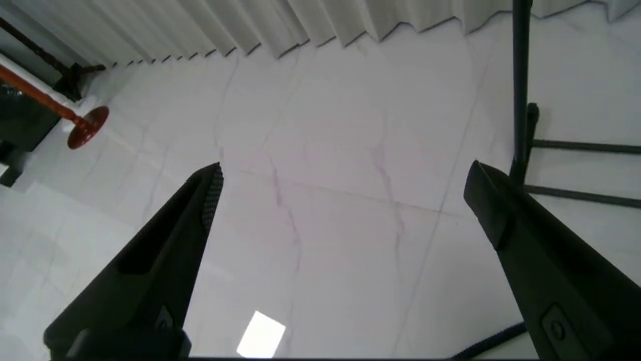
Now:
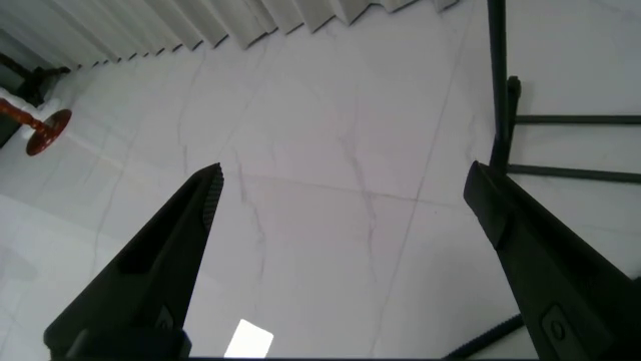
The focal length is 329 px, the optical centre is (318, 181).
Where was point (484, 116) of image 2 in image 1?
[504, 138]
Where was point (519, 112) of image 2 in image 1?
[536, 137]
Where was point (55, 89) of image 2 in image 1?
[92, 86]
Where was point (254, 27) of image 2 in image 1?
[287, 38]
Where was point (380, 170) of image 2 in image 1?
[406, 183]
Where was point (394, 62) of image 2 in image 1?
[421, 81]
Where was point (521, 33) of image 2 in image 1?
[541, 61]
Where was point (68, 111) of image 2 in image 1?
[106, 109]
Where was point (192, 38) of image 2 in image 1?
[226, 45]
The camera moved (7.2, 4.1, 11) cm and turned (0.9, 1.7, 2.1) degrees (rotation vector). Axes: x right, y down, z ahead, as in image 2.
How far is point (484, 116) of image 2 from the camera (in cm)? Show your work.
Match in image 1: (504, 138)
Lens distortion: small
Without the rotation = (504, 138) rotated by (-0.9, -1.7, -2.1) degrees = (489, 137)
Disparity in y = 137 − 116 = 21 px
Pixels from centre = 137 − 181 = -44 px
Depth = (focal length × move down − pixels from centre × move ahead) / disparity = (329 × 4.1 − (-44) × 11) / 21 = (1348.9 − (-484)) / 21 = 1832.9 / 21 = 87.3 cm
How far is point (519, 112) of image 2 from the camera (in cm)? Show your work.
Match in image 1: (536, 137)
Lens distortion: small
Without the rotation = (536, 137) rotated by (-0.9, -1.7, -2.1) degrees = (520, 135)
Disparity in y = 135 − 112 = 23 px
Pixels from centre = 135 − 181 = -46 px
Depth = (focal length × move down − pixels from centre × move ahead) / disparity = (329 × 4.1 − (-46) × 11) / 23 = (1348.9 − (-506)) / 23 = 1854.9 / 23 = 80.6 cm
